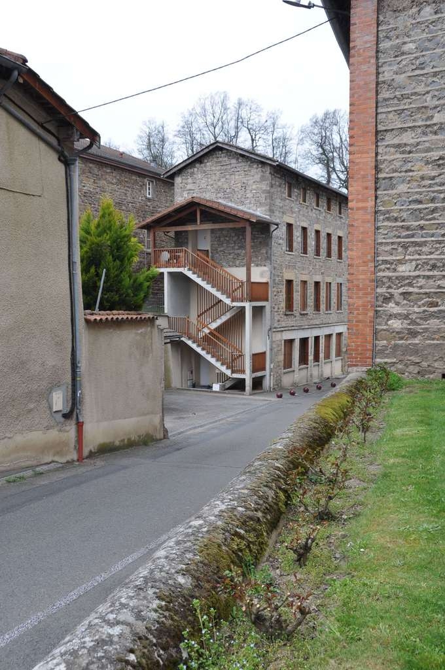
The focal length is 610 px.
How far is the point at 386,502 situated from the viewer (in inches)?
180

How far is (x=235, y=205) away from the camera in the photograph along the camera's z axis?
27938 millimetres

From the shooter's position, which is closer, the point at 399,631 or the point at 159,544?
the point at 399,631

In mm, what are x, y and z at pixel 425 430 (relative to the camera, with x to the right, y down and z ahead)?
(2265, 1072, 6809)

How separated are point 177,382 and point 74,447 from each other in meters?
16.9

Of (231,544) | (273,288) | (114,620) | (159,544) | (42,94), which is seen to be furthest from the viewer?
(273,288)

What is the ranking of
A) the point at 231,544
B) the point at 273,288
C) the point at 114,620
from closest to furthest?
the point at 114,620, the point at 231,544, the point at 273,288

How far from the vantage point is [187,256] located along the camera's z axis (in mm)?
26500

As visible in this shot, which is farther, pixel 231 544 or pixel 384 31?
pixel 384 31

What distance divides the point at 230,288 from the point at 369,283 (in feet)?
48.5

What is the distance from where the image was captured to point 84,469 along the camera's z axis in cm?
1005

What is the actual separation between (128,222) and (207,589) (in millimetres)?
18628

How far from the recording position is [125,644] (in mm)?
2332

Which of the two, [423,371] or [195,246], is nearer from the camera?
[423,371]

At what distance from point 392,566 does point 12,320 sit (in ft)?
23.0

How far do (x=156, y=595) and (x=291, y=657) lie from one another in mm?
696

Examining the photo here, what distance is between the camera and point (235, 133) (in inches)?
2024

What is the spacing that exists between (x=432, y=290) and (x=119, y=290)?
11558 mm

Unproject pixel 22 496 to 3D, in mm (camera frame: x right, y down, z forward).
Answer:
(-2650, 2138, 8070)

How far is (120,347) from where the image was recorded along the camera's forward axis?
38.2 ft

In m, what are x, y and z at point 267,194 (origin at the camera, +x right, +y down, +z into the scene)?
(2.00, -6.25, 27.11)

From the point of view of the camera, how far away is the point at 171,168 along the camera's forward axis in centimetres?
2917

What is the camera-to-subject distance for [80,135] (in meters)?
10.4
